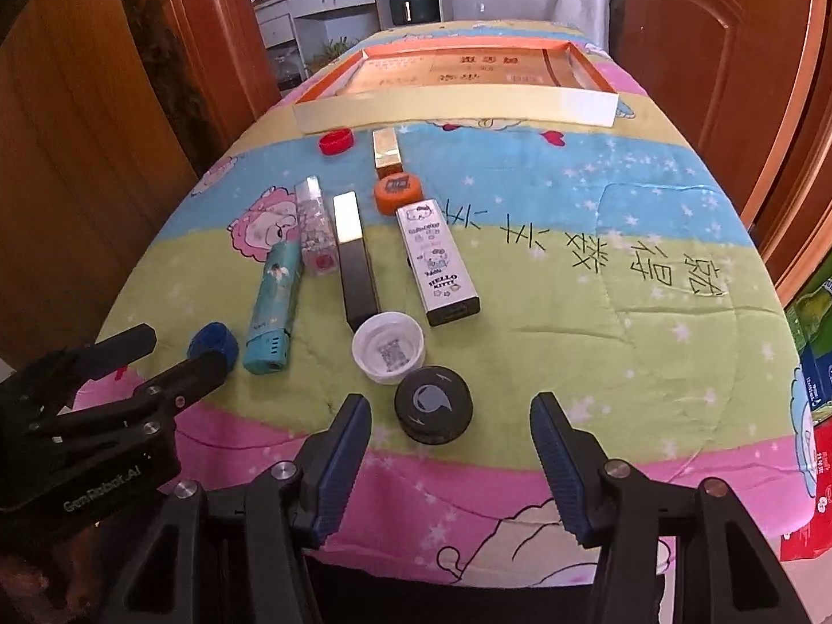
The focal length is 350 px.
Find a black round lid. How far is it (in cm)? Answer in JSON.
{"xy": [432, 399], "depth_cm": 12.7}
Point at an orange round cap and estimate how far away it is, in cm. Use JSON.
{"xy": [397, 189], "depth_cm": 20.2}
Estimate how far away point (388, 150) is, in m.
0.223
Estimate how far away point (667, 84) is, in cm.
66.6
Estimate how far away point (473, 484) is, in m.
0.118
